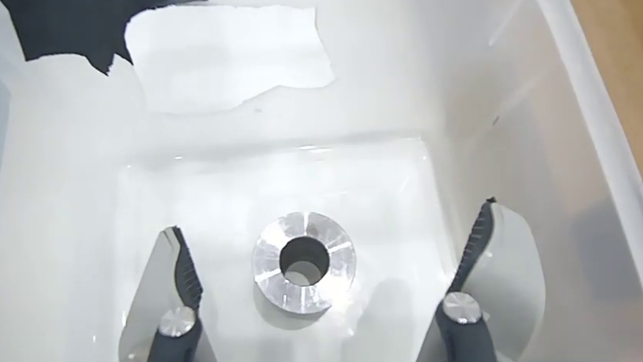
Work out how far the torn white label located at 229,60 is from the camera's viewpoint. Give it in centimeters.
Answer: 13.8
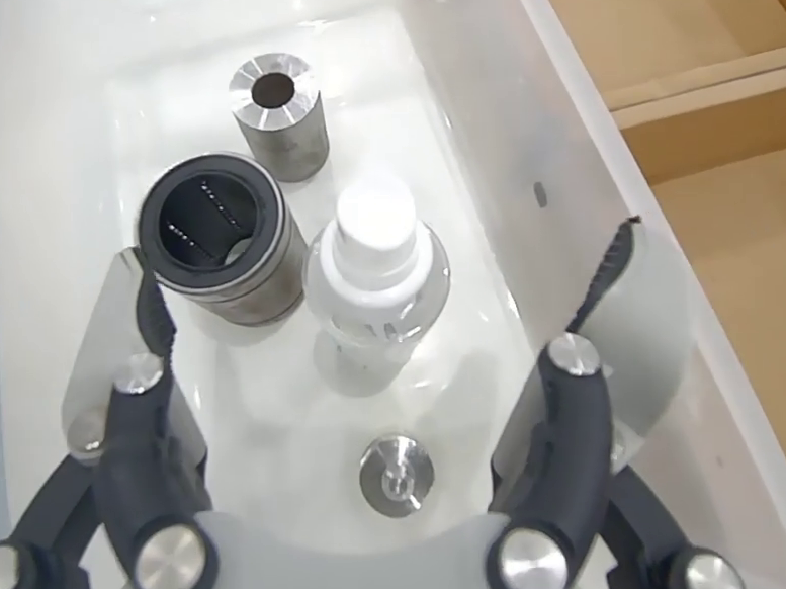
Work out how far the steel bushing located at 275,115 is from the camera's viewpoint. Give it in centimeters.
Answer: 19.3
